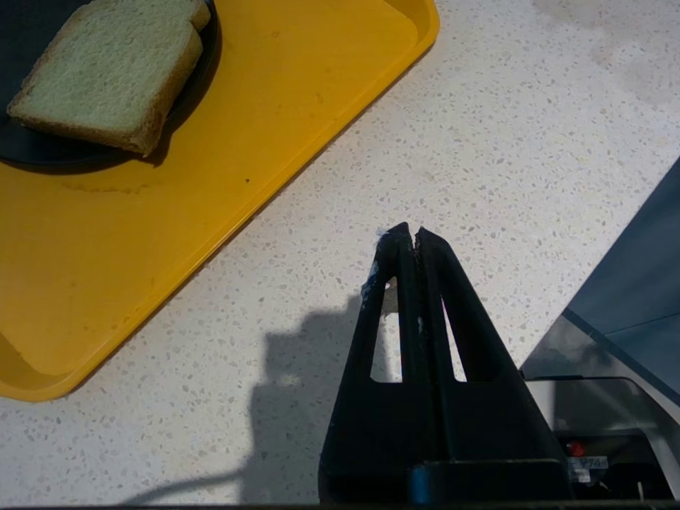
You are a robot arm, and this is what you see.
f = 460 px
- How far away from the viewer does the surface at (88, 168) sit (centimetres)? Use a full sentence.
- The distance between the lens and the surface at (88, 168) is 35.2 cm.
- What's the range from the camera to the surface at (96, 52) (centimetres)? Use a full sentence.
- From the lens, the surface at (96, 52) is about 35.0 cm away.
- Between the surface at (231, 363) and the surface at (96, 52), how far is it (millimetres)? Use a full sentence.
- The direct distance between the surface at (96, 52) and the surface at (231, 363) works out to 249 mm.
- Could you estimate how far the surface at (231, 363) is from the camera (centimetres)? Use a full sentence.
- Along the camera's viewing axis, the surface at (231, 363) is 29.0 cm out.
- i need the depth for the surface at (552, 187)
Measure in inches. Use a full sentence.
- Seen from the camera, the surface at (552, 187) lies at a depth of 12.2 in.
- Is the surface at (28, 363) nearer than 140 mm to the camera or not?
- No
